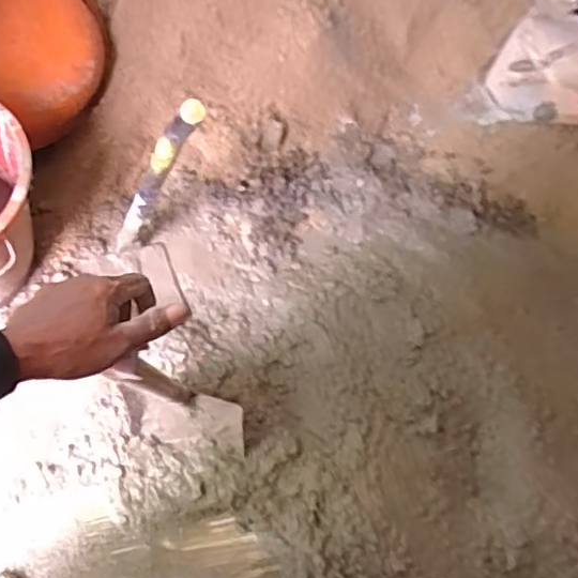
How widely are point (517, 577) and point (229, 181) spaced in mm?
979

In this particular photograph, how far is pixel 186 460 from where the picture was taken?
1368 millimetres

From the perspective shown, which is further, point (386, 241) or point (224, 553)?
point (386, 241)

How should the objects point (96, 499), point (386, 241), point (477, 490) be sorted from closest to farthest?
point (96, 499), point (477, 490), point (386, 241)

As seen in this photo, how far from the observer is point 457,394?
1535 millimetres

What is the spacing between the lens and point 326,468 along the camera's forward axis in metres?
1.386

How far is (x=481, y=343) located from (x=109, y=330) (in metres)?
1.177

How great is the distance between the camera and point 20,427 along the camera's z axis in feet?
4.344

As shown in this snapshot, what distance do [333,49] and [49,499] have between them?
1178 mm

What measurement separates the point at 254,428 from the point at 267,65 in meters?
0.826

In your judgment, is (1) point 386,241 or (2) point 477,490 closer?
(2) point 477,490

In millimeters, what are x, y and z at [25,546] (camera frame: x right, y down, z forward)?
(-516, 499, 1263)

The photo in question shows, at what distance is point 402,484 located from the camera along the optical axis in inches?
56.99

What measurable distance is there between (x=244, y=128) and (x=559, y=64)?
68.1cm

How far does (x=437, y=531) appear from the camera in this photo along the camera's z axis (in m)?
1.423

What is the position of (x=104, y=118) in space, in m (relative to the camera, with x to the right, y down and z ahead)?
(-0.431, -0.398, 1.479)

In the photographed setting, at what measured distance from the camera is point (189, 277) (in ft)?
5.121

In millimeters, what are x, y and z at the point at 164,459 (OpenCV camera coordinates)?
(-262, 343, 1365)

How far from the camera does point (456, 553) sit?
4.636ft

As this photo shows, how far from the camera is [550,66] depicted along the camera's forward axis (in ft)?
5.165

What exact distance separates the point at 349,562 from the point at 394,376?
38.0 cm

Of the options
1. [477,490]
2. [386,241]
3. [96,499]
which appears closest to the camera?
[96,499]
